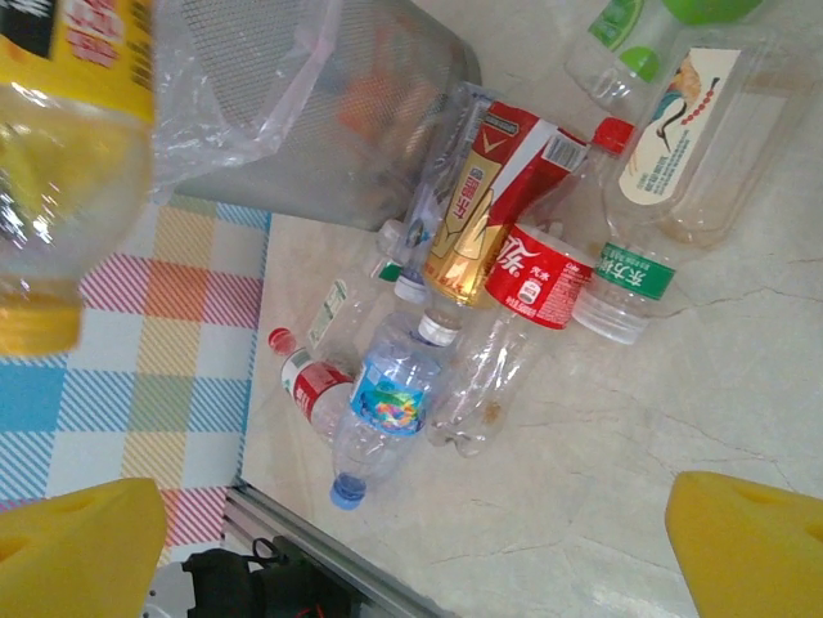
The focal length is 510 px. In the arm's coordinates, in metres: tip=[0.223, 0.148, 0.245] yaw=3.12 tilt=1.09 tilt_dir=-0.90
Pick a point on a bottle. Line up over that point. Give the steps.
Bottle: pixel (689, 168)
Spot straight below the gripper: (804, 473)
Gap right in the picture ~ -0.002 m
Gap up in the picture ~ 0.139 m
Picture right, in the arm's axes = (cos(yaw), sin(yaw)) = (cos(3.12), sin(3.12)) = (-1.000, 0.022)
Picture up, in the arm's axes = (-sin(yaw), cos(yaw)) = (-0.022, -1.000)
Move = gap right * picture right + gap up * picture up = -0.002 * (-1.000, 0.022) + 0.139 * (-0.022, -1.000) = (-0.001, -0.139) m
Goal = tip + move = (0.223, 0.148) + (-0.001, -0.139) = (0.222, 0.009) m
Distance to move = sqrt((-0.001)**2 + (-0.139)**2) = 0.139 m
Already lined up (within 0.02 m)? 0.139 >= 0.02, so no
